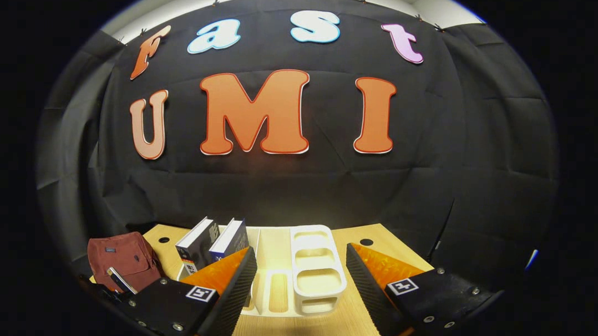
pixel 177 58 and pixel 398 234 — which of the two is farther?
pixel 398 234

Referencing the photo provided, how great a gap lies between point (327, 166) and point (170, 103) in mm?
622

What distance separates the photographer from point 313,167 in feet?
1.894

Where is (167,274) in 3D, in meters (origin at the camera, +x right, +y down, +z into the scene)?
(-0.422, 0.388, 0.351)

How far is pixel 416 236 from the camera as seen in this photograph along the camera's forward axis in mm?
725

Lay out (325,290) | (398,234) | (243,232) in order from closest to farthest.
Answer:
1. (325,290)
2. (243,232)
3. (398,234)

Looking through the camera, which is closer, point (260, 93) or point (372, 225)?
point (260, 93)

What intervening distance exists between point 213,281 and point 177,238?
0.745m

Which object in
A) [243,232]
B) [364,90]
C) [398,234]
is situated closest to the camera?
[243,232]

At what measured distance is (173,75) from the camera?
45.9 centimetres

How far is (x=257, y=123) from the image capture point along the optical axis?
1.704 feet

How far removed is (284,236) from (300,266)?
137 mm

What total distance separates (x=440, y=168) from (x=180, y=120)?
1.073 meters

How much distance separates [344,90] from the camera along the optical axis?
1.647ft

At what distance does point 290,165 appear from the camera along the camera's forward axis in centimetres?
57.2

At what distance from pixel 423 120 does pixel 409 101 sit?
0.108 m

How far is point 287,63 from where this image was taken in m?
0.480

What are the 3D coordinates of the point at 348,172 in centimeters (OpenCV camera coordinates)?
(16.9, 1.8, 59.3)

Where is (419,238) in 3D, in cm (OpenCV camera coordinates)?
(65.8, 42.9, 73.3)

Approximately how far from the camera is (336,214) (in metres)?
0.670

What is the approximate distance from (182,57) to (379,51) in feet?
2.467

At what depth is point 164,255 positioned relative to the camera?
442 millimetres

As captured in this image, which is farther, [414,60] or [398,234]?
[398,234]
